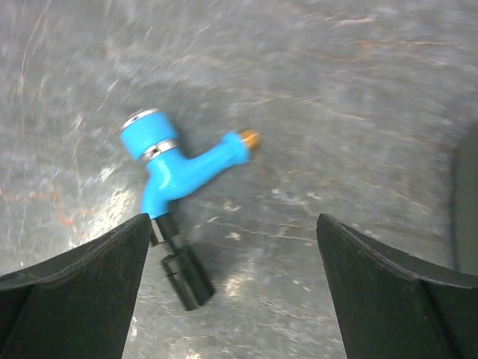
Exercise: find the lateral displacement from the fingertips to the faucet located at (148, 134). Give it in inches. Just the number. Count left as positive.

2.4

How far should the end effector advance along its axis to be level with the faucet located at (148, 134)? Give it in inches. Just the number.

3.2

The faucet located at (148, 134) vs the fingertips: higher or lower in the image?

higher

